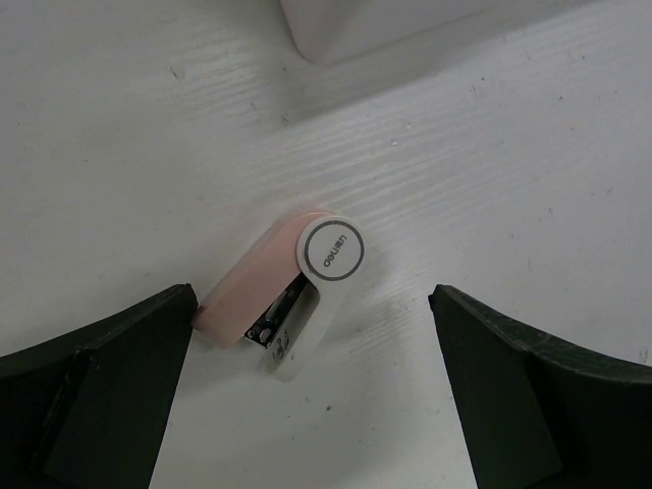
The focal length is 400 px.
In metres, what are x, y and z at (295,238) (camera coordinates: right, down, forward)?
(-0.011, -0.004, 0.137)

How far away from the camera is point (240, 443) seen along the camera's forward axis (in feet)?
0.554

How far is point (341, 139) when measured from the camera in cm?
15.9

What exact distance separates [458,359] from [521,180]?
0.326 feet

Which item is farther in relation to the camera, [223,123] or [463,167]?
[463,167]

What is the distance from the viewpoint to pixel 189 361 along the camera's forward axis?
0.519 ft

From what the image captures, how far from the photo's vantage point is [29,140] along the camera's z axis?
134 millimetres

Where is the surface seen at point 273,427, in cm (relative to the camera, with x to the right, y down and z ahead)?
(-2.4, 7.6, 17.1)

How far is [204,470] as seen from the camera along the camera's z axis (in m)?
0.167

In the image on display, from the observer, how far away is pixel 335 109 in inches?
6.15

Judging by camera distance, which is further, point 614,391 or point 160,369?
point 160,369

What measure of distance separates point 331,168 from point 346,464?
0.438ft

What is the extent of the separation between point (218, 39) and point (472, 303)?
4.96 inches

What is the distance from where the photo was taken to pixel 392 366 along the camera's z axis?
18.0cm

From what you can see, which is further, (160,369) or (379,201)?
(379,201)

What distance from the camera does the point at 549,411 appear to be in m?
0.072

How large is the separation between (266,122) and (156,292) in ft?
0.253

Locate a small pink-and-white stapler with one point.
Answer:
(280,295)
